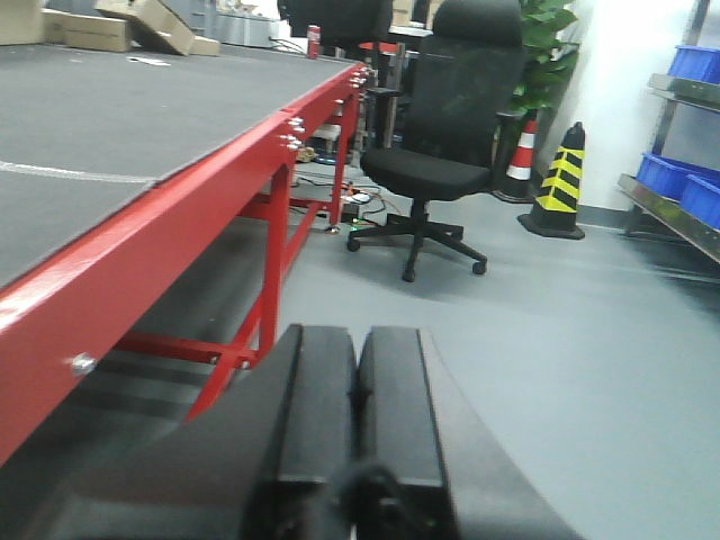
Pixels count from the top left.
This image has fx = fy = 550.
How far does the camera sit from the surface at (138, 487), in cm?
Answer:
6.6 cm.
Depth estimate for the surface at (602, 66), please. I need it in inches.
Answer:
115.1 in.
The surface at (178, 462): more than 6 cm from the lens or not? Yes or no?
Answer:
Yes.
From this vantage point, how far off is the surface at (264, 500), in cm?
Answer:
7.2 cm.
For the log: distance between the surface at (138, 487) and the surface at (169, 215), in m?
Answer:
0.552 m.
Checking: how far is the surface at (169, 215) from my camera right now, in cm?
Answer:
59.0 cm.
